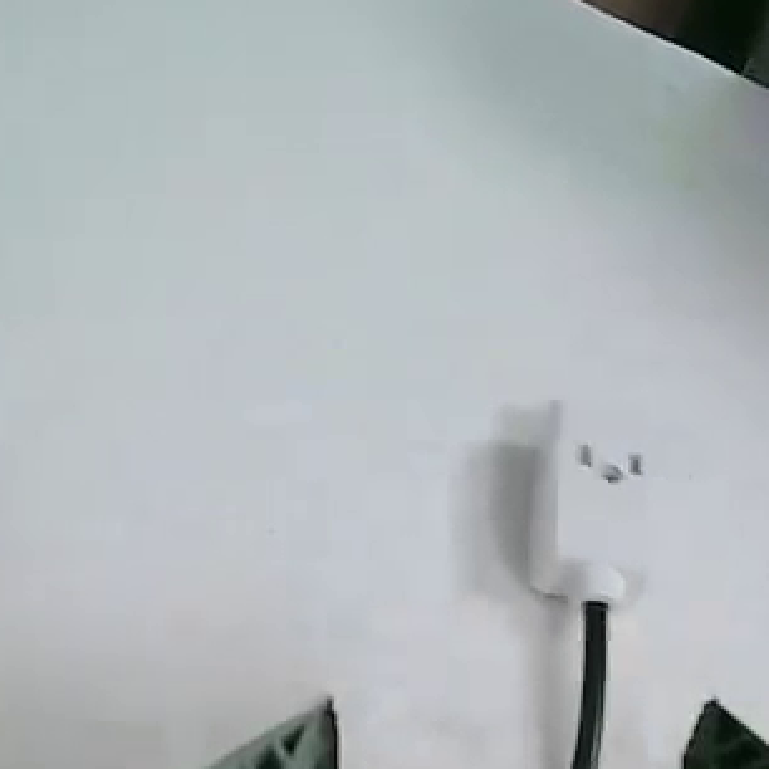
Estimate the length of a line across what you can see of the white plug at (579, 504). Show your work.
Actual size ≈ 2.4 cm
Edges: (532, 502), (645, 507)
Apparent size = √((645 - 532)² + (507 - 502)²) = 113 px
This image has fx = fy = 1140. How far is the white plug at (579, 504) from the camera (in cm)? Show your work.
Distance = focal length × actual size / apparent size = 1140 × 2.4 / 113 = 24.2 cm
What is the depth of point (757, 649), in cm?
23.7
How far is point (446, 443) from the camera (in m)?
0.255
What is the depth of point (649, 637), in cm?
23.5
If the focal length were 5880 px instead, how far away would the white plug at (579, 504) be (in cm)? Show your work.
Distance = focal length × actual size / apparent size = 5880 × 2.4 / 113 = 124.9 cm
